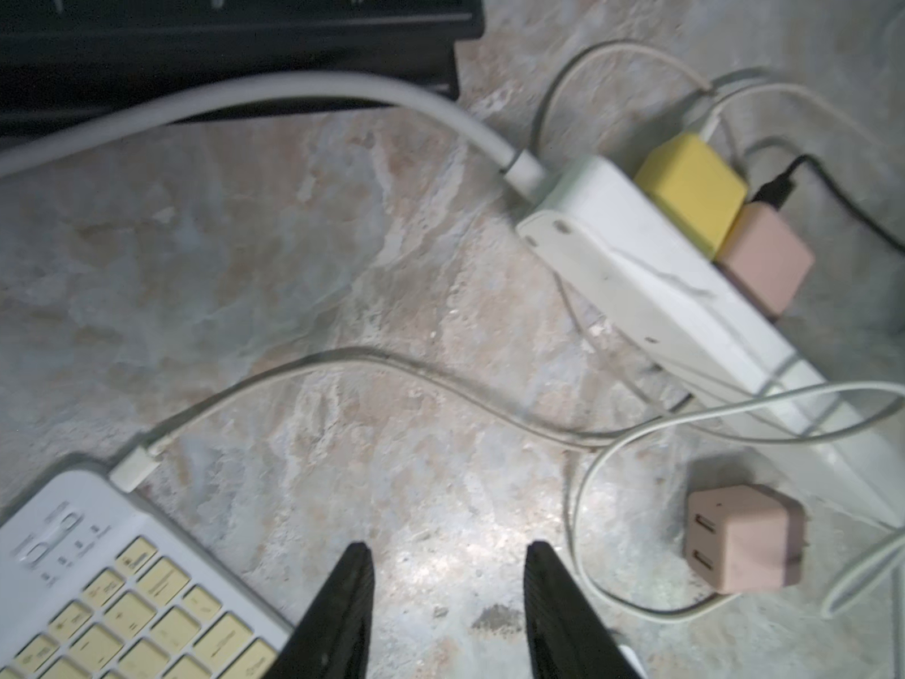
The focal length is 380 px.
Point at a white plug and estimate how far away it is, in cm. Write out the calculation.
Pixel: (132, 468)
Edges: (116, 486), (149, 453)
Size in the image = √((149 - 116)² + (486 - 453)²) = 47 px
Physical size ≈ 1.8 cm
Depth = focal length × physical size / size in the image = 380 × 1.8 / 47 = 14.6 cm
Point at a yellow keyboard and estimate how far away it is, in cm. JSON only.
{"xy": [91, 591], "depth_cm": 15.5}
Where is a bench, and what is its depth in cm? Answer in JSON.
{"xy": [262, 264], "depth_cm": 15.9}
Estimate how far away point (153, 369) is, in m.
0.157
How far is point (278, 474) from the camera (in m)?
0.168
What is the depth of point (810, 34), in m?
0.192
